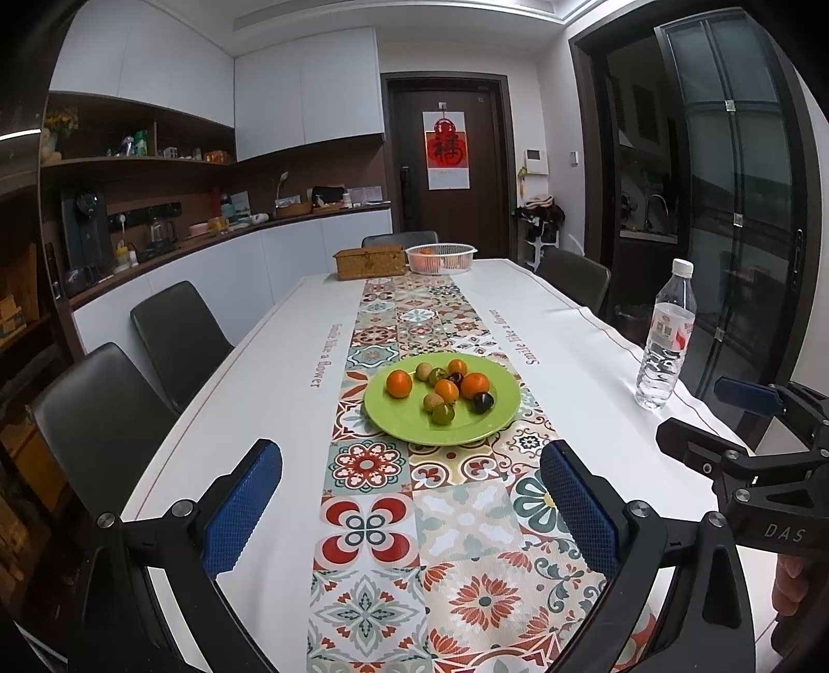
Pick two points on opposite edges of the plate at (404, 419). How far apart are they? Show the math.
Actual size ≈ 21.5 cm
Opposite edges: (363, 401), (520, 396)
Apparent size = √((520 - 363)² + (401 - 396)²) = 157 px
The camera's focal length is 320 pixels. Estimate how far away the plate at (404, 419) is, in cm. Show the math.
Distance = focal length × actual size / apparent size = 320 × 21.5 / 157 = 43.8 cm
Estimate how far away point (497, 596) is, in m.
0.200
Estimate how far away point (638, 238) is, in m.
1.745
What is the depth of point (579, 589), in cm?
18.7
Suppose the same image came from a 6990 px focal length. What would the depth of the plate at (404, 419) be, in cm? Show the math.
Distance = focal length × actual size / apparent size = 6990 × 21.5 / 157 = 957.2 cm
